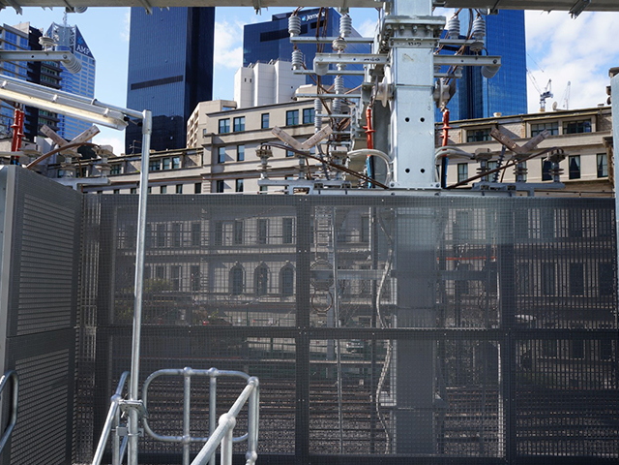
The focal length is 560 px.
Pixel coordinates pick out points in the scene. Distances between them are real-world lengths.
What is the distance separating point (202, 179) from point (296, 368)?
68910 mm

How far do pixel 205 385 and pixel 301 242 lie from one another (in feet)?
6.55

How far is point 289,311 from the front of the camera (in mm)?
6558

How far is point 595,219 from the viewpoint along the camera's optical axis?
6.69 metres

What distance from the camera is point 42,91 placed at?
5153 millimetres

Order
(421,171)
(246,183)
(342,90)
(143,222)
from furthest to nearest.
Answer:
(246,183) > (342,90) > (421,171) > (143,222)

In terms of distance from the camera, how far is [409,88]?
8.36 meters

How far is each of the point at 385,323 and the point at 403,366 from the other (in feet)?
1.79

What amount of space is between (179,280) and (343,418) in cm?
249

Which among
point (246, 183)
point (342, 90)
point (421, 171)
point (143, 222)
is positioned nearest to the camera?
point (143, 222)

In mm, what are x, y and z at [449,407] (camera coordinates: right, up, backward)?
(1606, -2006, -6452)

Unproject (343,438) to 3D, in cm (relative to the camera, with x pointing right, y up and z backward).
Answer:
(39, -234, -642)

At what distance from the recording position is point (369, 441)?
639cm

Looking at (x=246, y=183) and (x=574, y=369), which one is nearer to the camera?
(x=574, y=369)

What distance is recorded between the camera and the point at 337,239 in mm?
6586

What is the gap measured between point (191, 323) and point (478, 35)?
8031 mm

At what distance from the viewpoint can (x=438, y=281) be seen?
6532mm

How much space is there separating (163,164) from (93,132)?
211 feet

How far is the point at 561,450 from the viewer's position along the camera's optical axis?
6.44 metres

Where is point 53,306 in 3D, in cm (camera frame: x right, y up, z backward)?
(-284, -82, -629)

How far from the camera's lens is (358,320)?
21.3 feet

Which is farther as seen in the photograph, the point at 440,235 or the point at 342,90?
the point at 342,90

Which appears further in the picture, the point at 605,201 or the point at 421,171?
the point at 421,171
